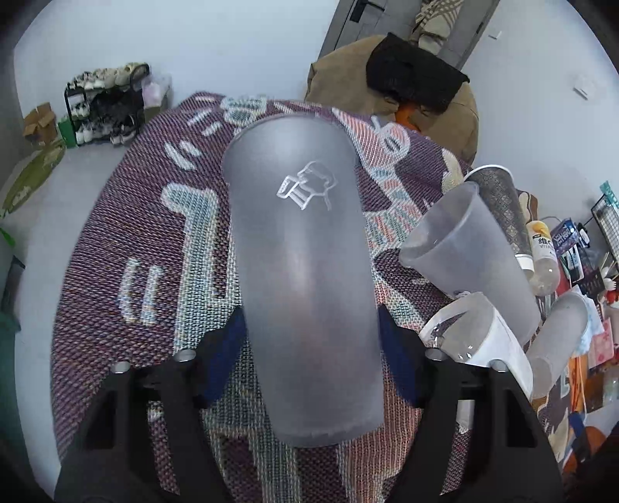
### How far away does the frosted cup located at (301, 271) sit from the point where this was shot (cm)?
The camera is 9.7 cm from the frosted cup located at (301, 271).

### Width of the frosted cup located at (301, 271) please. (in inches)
Around 2.5 in, I'd say.

